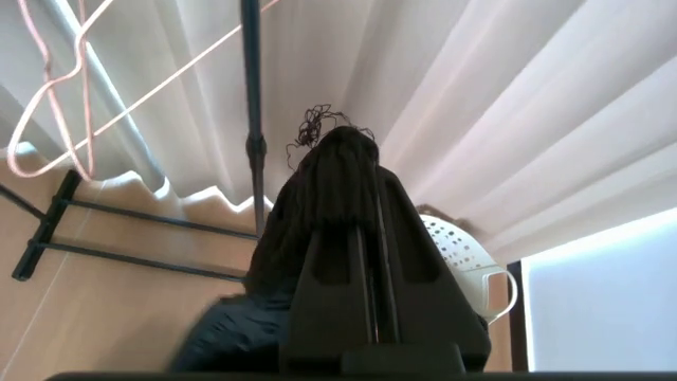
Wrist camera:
Work out whether point (641, 238) or point (520, 259) is the more distant one.
=> point (520, 259)
Quick one: depth of point (233, 206)? (Unit: centimeters)
=> 134.8
Answer this for the image: point (501, 207) closer to the camera than point (204, 220)? Return a boolean.
=> True
I want to know how far point (520, 259) is from point (581, 338). (Unit: centimeters)
=> 37.1
distance from camera to point (152, 276)? (Unit: centimeters)
=> 118.6
